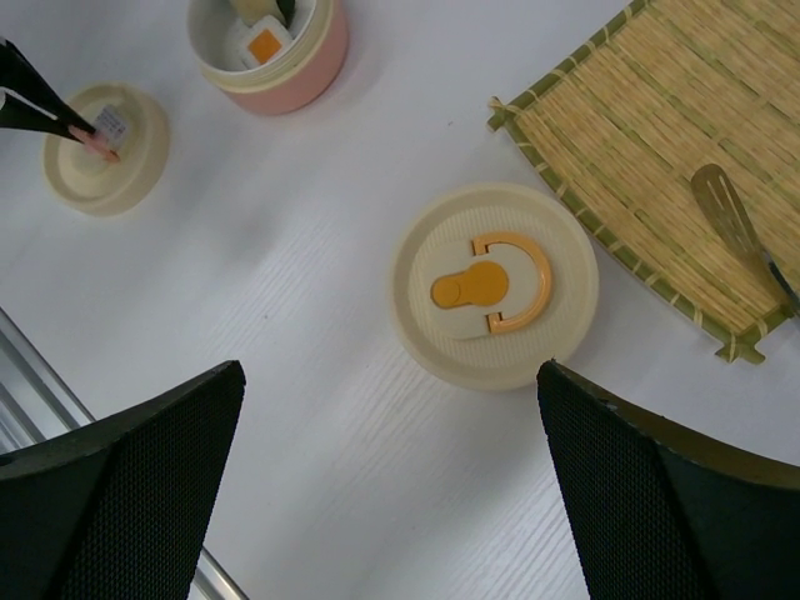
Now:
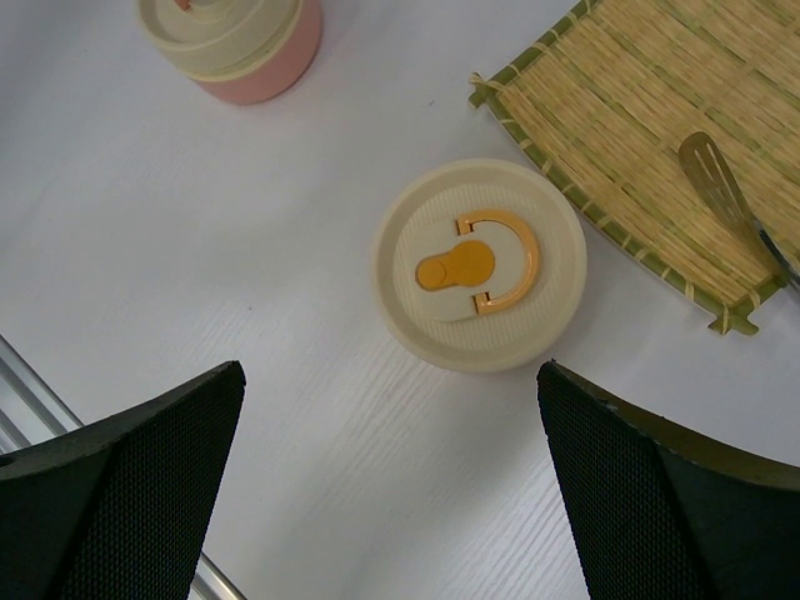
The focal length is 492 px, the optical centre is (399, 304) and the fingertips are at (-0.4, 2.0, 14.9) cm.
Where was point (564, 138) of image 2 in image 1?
[579, 163]
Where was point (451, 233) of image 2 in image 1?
[467, 254]
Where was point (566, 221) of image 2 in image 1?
[579, 246]
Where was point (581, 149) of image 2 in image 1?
[596, 174]
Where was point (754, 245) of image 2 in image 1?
[763, 275]
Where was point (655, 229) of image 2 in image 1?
[666, 255]
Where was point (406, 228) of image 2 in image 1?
[423, 247]
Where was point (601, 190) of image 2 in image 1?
[614, 215]
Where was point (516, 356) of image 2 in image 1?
[526, 375]
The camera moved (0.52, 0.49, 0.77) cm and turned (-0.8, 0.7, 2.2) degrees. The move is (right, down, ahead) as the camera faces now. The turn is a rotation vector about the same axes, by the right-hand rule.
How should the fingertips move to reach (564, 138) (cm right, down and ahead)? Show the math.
Same point in image 1: (579, 163)
Lens distortion: small, but the shift is too small to rely on once the turn is undone
Estimated depth ≈ 31.2 cm
Right of the camera = (x - centre x) · depth / focal length = (564 - 399) · 31.2 / 492 = 10.5 cm
Down from the camera = (y - centre y) · depth / focal length = (138 - 304) · 31.2 / 492 = -10.5 cm
From the fingertips = (right, down, depth) - fingertips = (10.5, -10.5, 31.2) - (-0.4, 2.0, 14.9) = (10.9, -12.5, 16.3) cm
Is that point where the fingertips would close? no
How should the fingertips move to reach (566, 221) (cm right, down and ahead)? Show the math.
Same point in image 1: (579, 246)
Lens distortion: small, but the shift is too small to rely on once the turn is undone
Estimated depth ≈ 24.7 cm
Right of the camera = (x - centre x) · depth / focal length = (566 - 399) · 24.7 / 492 = 8.4 cm
Down from the camera = (y - centre y) · depth / focal length = (221 - 304) · 24.7 / 492 = -4.2 cm
From the fingertips = (right, down, depth) - fingertips = (8.4, -4.2, 24.7) - (-0.4, 2.0, 14.9) = (8.8, -6.2, 9.8) cm
Is that point where the fingertips would close? no
